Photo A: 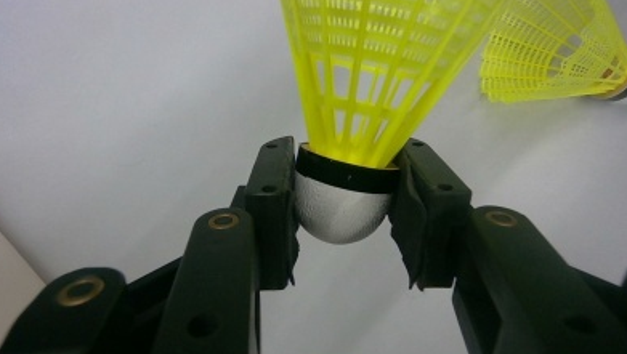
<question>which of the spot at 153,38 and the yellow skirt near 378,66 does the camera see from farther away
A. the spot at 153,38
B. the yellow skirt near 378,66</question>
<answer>A</answer>
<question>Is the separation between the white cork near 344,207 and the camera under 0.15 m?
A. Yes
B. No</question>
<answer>A</answer>
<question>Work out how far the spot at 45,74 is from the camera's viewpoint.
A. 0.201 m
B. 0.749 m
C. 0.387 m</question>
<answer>A</answer>
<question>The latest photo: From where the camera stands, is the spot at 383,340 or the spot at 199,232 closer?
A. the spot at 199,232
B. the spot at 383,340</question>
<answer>A</answer>
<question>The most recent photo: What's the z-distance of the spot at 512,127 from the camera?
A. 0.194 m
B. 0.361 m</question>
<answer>A</answer>
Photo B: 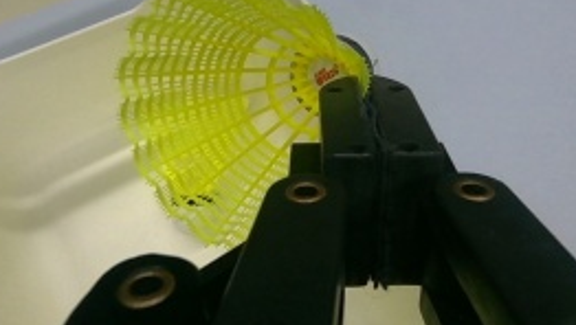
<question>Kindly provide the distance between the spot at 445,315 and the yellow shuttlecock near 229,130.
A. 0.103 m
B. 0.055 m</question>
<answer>A</answer>
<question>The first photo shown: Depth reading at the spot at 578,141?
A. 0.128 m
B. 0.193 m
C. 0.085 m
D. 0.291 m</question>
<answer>B</answer>
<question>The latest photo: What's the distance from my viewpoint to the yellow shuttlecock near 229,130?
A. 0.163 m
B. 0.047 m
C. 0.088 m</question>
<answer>A</answer>
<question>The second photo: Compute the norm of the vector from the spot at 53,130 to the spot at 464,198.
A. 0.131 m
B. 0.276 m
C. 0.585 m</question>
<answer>B</answer>
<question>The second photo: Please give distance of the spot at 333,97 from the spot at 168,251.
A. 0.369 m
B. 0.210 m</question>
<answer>B</answer>
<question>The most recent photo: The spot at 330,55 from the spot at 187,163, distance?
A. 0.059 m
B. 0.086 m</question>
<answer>A</answer>
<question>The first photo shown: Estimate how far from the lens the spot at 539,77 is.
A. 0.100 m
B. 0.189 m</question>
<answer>B</answer>
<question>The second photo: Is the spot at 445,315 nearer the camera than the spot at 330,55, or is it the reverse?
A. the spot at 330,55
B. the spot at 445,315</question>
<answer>B</answer>
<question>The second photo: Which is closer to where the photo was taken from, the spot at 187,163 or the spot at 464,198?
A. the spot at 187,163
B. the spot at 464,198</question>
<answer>B</answer>
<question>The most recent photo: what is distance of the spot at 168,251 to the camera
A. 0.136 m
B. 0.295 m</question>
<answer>B</answer>
